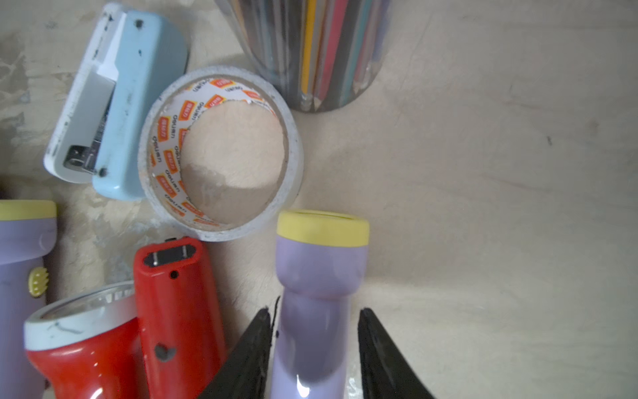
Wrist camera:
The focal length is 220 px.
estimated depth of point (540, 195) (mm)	128
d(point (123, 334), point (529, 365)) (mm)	217
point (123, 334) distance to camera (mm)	114
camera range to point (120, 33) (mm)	127
